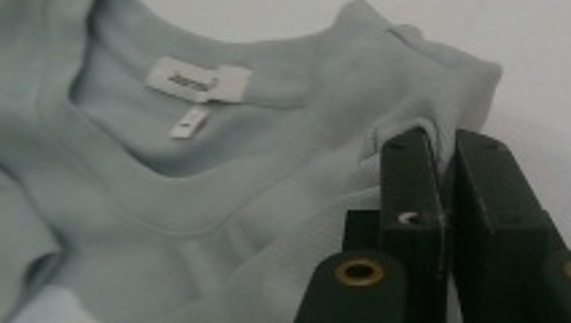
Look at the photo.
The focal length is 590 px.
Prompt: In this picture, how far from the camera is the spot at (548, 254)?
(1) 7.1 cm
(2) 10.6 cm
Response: 1

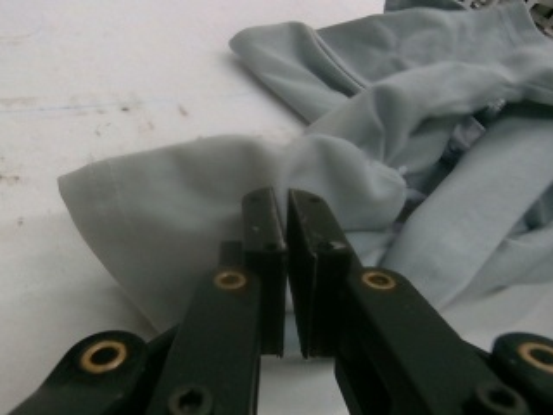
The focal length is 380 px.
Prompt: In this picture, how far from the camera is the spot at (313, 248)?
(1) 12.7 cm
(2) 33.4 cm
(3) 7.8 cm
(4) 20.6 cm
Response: 3

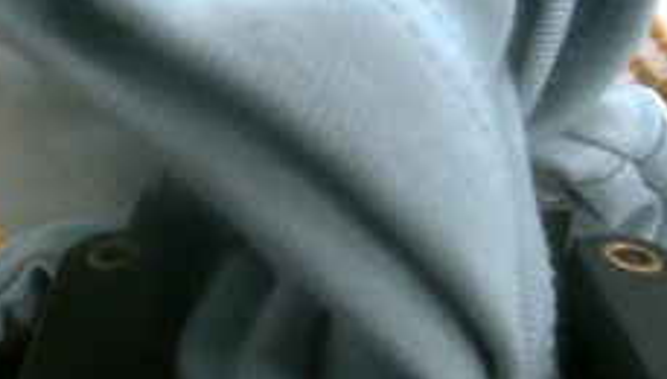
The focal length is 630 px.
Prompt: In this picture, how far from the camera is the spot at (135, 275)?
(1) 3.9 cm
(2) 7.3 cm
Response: 2

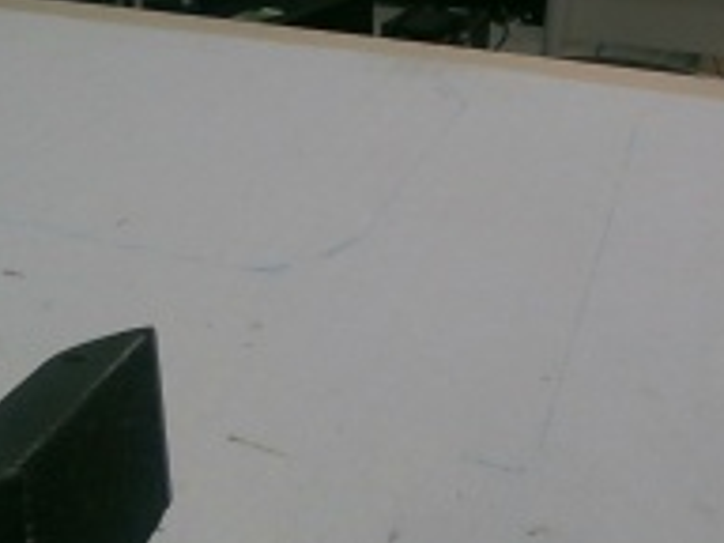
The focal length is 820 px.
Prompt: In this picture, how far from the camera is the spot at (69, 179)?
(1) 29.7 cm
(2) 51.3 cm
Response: 1

